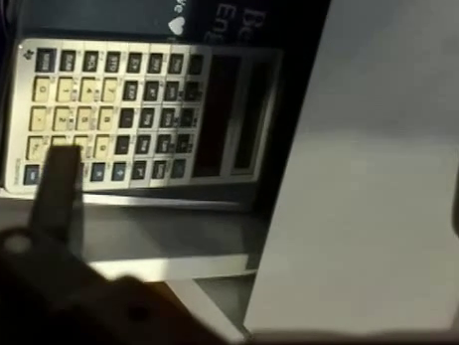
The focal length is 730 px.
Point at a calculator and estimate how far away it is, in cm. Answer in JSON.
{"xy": [161, 107], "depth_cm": 33.6}
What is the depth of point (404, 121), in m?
0.25
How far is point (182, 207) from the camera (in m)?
0.39
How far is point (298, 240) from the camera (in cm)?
29.7
